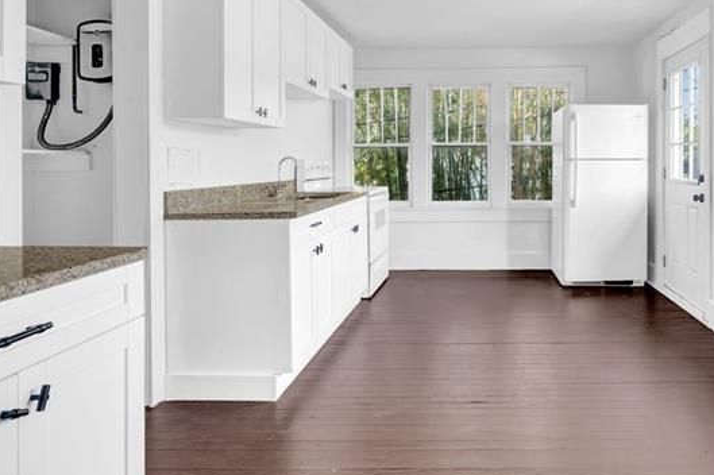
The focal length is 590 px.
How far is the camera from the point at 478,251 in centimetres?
624

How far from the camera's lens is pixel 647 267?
17.3 feet

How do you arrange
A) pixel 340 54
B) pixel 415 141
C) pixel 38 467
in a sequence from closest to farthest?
pixel 38 467 → pixel 340 54 → pixel 415 141

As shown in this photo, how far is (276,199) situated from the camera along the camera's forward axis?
450 centimetres

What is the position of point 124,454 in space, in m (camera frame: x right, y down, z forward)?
(-0.60, 0.57, 1.81)

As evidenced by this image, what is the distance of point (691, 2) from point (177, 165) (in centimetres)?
380

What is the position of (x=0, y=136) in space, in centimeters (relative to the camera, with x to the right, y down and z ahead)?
(-114, -35, 218)

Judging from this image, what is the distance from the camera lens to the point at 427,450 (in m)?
2.46

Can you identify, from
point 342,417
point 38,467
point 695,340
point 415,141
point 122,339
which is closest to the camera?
point 38,467

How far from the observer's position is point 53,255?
178 cm

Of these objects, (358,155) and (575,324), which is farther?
(358,155)

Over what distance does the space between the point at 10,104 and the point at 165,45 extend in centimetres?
102

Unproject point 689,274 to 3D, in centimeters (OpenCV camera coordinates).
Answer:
(262, 30, 428)

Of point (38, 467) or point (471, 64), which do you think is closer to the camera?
point (38, 467)

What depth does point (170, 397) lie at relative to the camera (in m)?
3.22

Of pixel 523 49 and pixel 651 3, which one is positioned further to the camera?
pixel 523 49

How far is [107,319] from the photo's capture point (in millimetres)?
1700

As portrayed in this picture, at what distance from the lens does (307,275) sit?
10.9ft

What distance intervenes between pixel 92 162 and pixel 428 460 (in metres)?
2.27

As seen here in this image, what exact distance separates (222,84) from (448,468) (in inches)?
80.7

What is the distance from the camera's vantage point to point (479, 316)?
443cm

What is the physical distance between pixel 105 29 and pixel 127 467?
2.47m

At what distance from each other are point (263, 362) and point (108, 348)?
147cm
